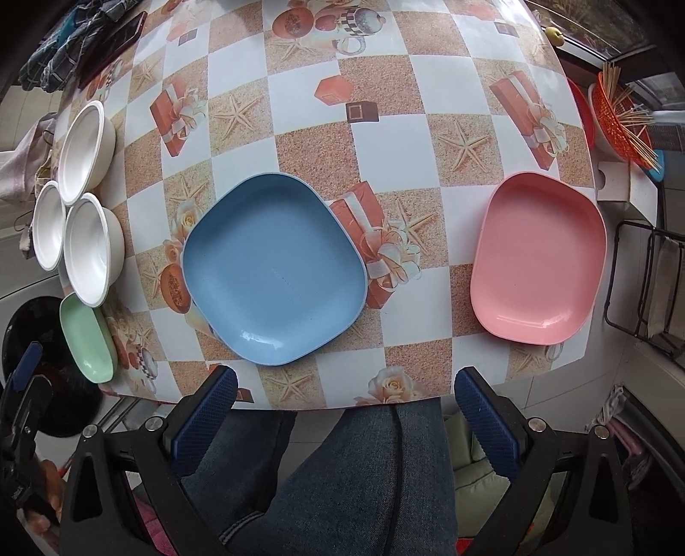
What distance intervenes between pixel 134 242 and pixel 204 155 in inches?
5.12

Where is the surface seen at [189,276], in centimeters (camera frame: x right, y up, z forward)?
(-13.5, 1.3, 20.3)

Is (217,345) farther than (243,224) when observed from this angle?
Yes

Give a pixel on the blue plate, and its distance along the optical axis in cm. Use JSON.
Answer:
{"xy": [274, 269], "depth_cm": 21.8}

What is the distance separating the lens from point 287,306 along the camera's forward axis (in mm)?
225

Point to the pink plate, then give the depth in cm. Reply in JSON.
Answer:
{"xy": [539, 256], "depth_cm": 18.9}

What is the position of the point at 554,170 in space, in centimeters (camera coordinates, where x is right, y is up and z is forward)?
(19.4, 11.2, 16.6)

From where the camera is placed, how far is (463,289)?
211 millimetres

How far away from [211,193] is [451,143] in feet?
0.695

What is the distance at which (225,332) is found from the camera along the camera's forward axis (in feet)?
0.715

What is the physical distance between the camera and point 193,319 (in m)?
0.242

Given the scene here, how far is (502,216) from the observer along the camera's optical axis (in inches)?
7.42

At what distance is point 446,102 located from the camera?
0.168 meters

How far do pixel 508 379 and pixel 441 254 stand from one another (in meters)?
0.155

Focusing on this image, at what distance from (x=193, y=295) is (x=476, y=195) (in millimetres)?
256

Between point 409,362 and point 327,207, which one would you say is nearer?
point 327,207

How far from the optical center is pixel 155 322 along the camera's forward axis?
0.812 feet

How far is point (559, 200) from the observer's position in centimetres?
16.5

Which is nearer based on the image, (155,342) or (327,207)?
(327,207)
